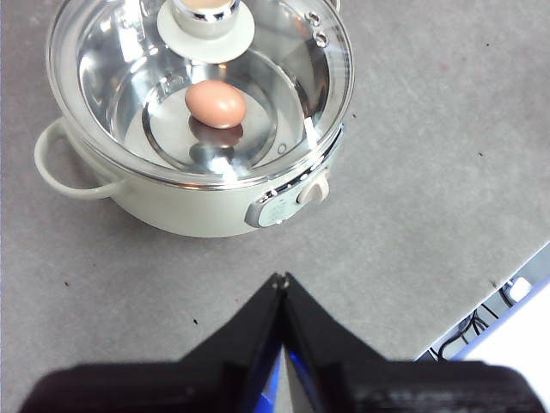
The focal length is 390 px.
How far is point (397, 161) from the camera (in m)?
0.47
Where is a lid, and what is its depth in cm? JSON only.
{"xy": [284, 52], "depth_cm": 39.6}
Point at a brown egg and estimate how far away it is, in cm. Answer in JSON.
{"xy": [216, 103], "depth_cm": 37.8}
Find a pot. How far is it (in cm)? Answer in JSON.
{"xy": [185, 207], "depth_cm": 30.3}
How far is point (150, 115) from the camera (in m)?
0.41
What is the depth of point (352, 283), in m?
0.41
